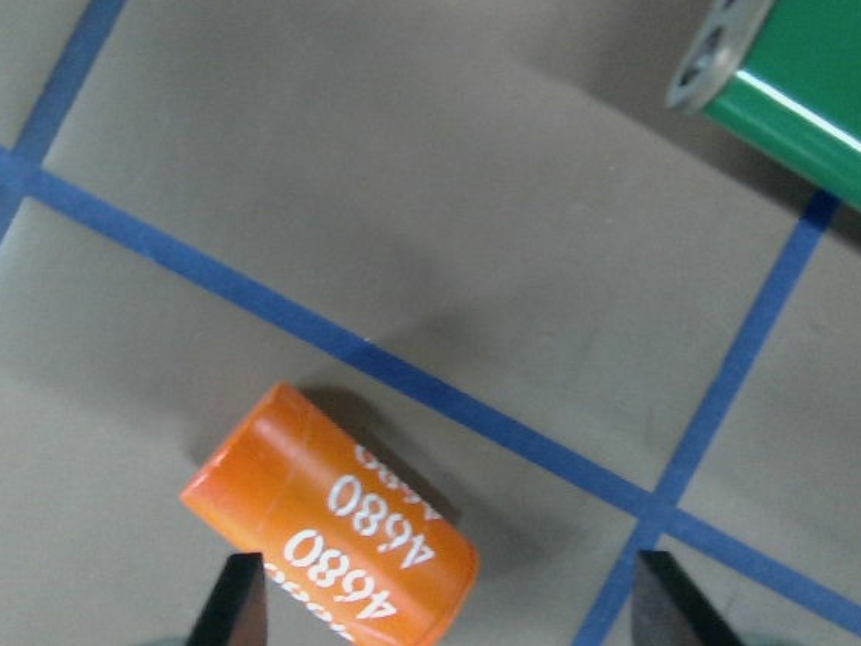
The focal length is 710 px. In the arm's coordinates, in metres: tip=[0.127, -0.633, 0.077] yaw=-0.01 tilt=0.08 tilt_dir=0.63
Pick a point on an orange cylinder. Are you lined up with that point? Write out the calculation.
Orange cylinder: pixel (352, 542)
Going straight down, the gripper lands at: (429, 494)
Offset right in the picture ≈ -0.023 m
Offset up in the picture ≈ -0.006 m
Picture right, in the arm's axes = (cos(yaw), sin(yaw)) = (cos(-0.01), sin(-0.01)) = (1.000, -0.010)
Picture up, in the arm's axes = (-sin(yaw), cos(yaw)) = (0.010, 1.000)
Move = offset right × picture right + offset up × picture up = -0.023 × (1.000, -0.010) + (-0.006) × (0.010, 1.000) = (-0.023, -0.006) m
New position = tip + move = (0.127, -0.633) + (-0.023, -0.006) = (0.104, -0.639) m
Distance to move = √((-0.023)² + (-0.006)²) = 0.024 m
Lined up (within 0.02 m)? 0.024 ≥ 0.02, so no
